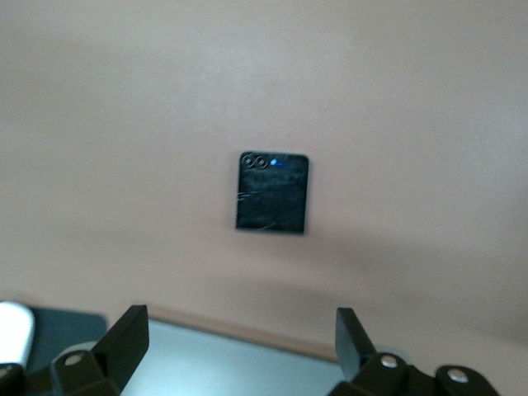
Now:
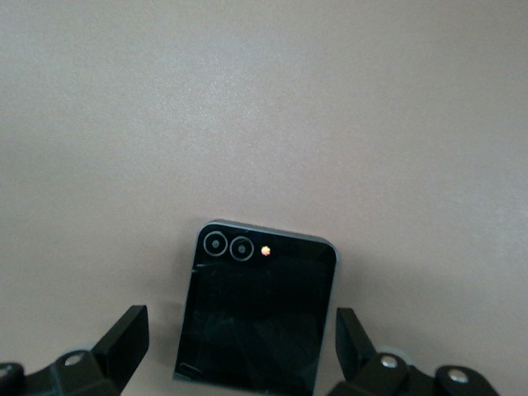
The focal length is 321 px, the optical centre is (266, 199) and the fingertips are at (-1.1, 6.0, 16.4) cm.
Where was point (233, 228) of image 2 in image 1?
[256, 153]
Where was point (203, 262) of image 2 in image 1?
[242, 170]
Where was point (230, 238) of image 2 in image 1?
[255, 157]
